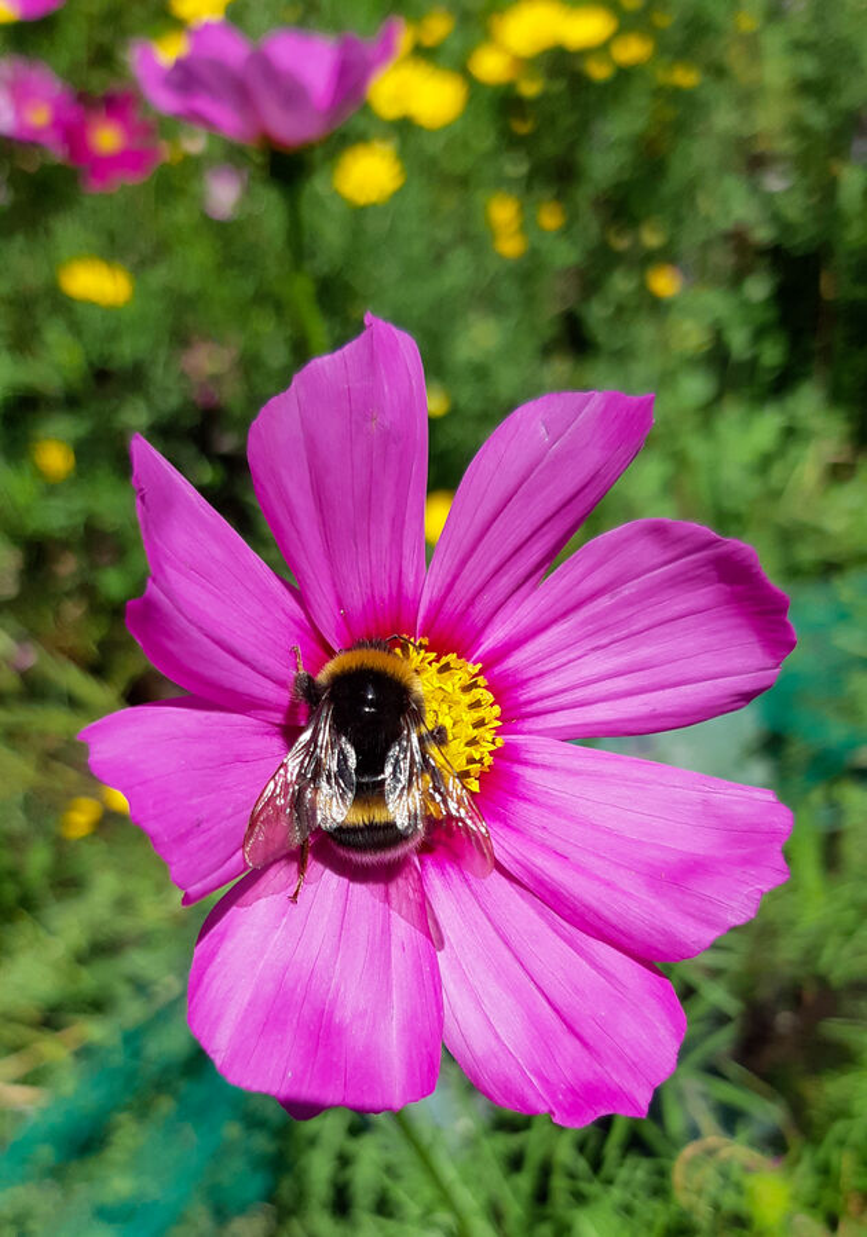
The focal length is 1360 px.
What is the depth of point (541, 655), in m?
0.136
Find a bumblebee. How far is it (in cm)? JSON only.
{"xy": [365, 772], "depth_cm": 13.2}
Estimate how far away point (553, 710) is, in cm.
13.7
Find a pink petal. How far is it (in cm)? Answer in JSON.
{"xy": [351, 485], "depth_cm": 12.5}
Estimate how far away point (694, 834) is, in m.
0.127
